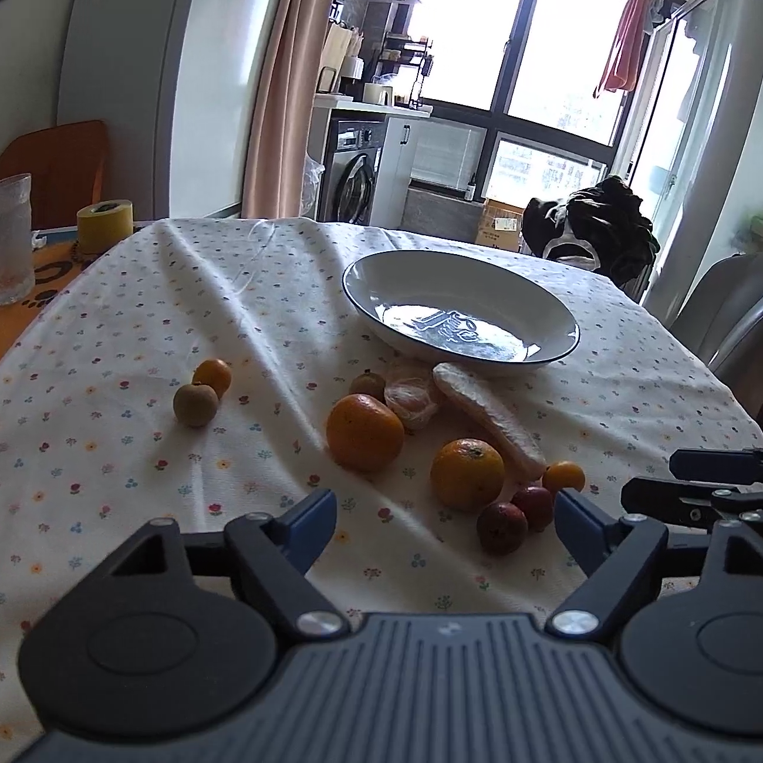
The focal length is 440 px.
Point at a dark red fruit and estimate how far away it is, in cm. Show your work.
Location: (503, 523)
Opposite edges: (478, 534), (527, 522)
Apparent size = sqrt((527 - 478)**2 + (534 - 522)**2) = 50 px
Actual size ~ 2.5 cm
Distance from the camera = focal length * actual size / apparent size = 440 * 2.5 / 50 = 22.0 cm
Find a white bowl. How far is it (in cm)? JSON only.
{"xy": [434, 306], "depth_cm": 41.1}
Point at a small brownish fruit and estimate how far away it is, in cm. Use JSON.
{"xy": [196, 401], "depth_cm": 22.1}
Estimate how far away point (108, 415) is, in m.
0.21
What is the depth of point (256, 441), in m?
0.23
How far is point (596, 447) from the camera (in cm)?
30.2
